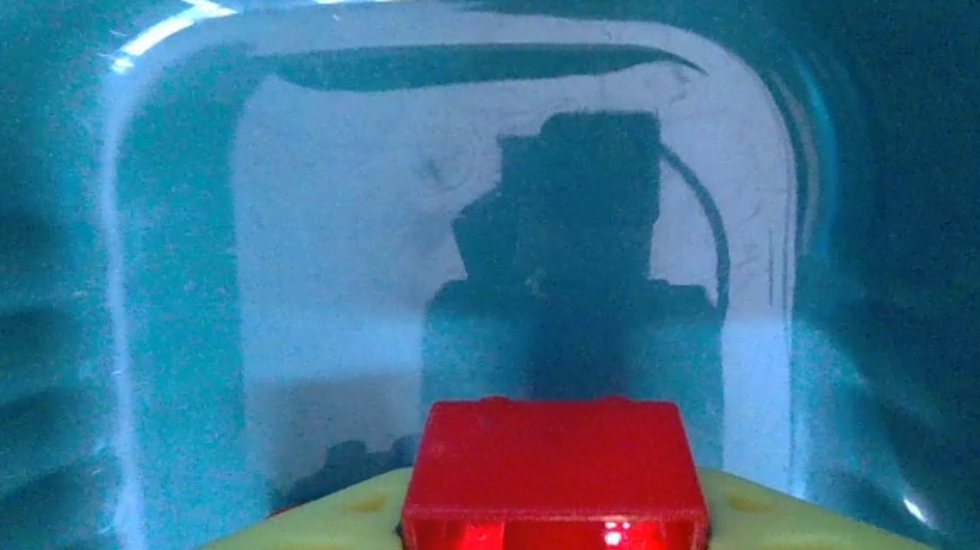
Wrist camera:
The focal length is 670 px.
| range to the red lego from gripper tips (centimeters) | 2.3 |
